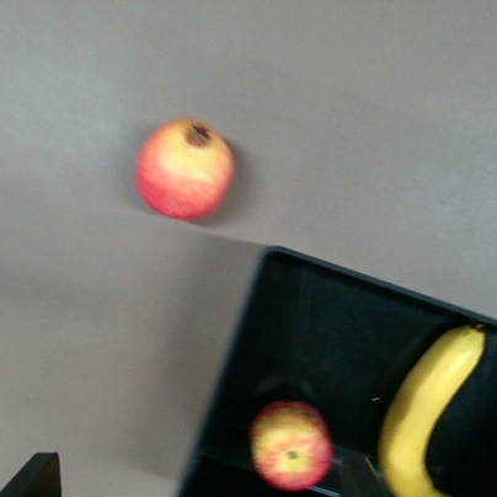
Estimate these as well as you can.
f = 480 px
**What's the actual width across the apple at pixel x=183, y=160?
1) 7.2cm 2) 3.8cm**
1

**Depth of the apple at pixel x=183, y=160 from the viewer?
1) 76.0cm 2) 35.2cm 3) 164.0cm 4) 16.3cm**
2

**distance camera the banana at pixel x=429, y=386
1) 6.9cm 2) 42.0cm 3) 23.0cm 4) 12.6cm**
2

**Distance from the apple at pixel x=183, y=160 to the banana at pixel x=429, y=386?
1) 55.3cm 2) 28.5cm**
2

